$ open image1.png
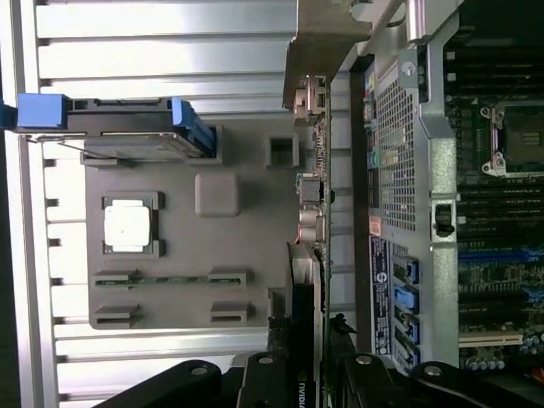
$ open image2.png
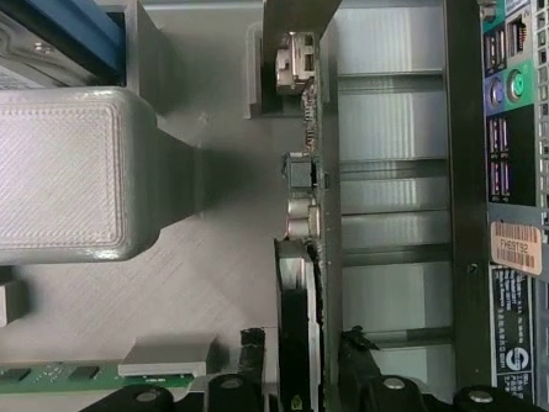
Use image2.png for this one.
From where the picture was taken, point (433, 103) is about 22.3 centimeters away.
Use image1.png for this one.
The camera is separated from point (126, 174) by 39.5 centimeters.
